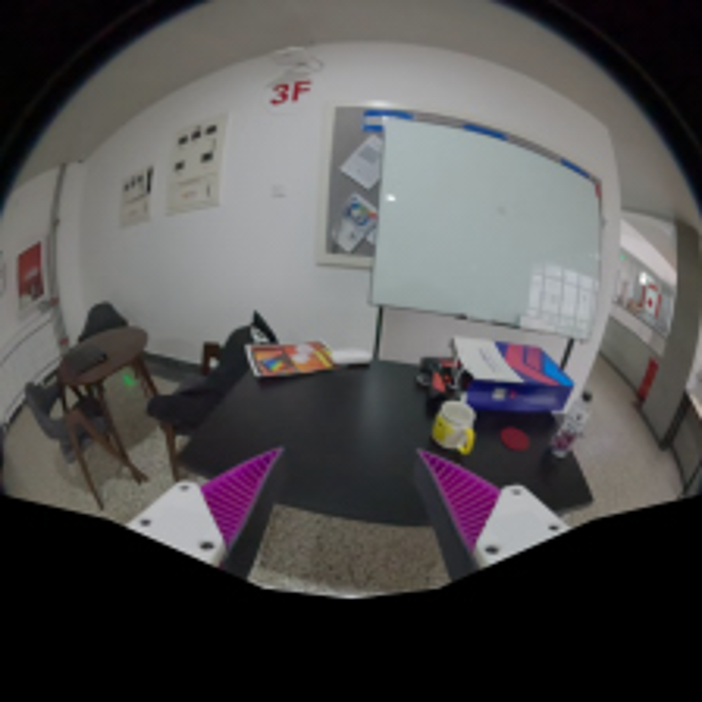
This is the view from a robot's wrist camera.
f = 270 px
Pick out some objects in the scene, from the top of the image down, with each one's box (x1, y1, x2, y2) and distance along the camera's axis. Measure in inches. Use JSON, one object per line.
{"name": "grey bulletin board", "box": [317, 107, 379, 266], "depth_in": 47.1}
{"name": "white wall poster", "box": [166, 116, 226, 213], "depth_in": 52.7}
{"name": "whiteboard", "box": [370, 119, 602, 338], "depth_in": 39.2}
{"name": "black chair", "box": [147, 313, 276, 479], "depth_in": 34.7}
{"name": "blue cardboard box", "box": [451, 338, 574, 414], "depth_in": 28.8}
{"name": "colorful magazine", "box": [248, 342, 335, 376], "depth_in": 36.1}
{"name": "clear plastic bottle", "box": [552, 392, 592, 458], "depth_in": 19.5}
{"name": "yellow mug", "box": [432, 401, 476, 454], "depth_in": 22.0}
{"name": "red round coaster", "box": [501, 426, 530, 451], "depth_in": 24.2}

